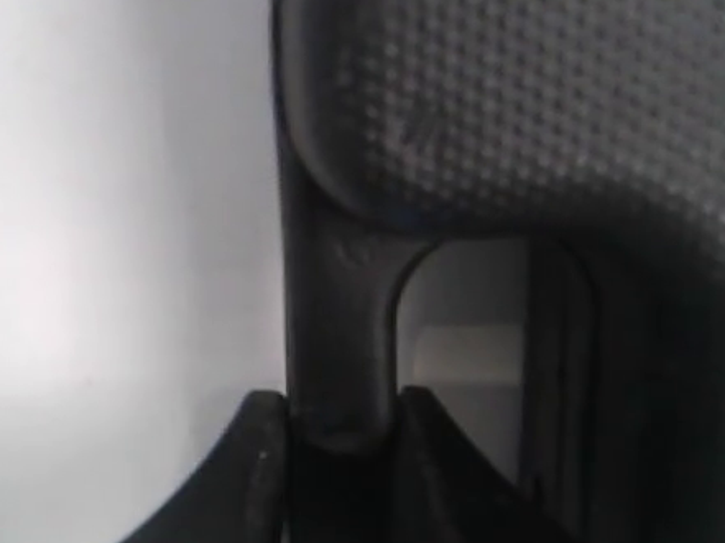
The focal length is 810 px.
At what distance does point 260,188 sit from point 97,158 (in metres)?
0.027

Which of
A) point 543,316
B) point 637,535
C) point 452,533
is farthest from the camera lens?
point 543,316

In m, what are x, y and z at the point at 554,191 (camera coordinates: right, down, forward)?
(0.020, -0.008, 0.084)

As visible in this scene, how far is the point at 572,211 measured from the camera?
0.086 m

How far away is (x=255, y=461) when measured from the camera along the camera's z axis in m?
0.093

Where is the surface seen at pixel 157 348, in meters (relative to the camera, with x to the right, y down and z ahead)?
(-0.037, 0.014, 0.144)

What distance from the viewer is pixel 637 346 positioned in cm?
10.0

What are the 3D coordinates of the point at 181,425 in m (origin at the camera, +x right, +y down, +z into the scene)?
(-0.033, 0.028, 0.149)

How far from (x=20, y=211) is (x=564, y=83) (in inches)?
3.71

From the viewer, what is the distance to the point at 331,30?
80mm

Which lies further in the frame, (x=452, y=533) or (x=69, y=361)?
(x=69, y=361)

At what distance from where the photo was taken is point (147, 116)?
0.132 m

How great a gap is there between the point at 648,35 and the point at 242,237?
0.259 feet

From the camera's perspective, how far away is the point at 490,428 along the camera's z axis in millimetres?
154

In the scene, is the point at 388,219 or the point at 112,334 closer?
the point at 388,219

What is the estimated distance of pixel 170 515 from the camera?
8.1 centimetres

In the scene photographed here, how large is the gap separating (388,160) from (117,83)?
0.067 metres

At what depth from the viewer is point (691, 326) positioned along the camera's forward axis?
9.3 centimetres

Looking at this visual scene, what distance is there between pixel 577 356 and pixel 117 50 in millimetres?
85

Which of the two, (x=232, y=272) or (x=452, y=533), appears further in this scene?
(x=232, y=272)

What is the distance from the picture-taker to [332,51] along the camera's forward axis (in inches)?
3.17

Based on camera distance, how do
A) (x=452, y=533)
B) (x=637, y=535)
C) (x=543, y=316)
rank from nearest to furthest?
(x=452, y=533) < (x=637, y=535) < (x=543, y=316)

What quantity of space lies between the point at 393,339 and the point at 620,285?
29mm
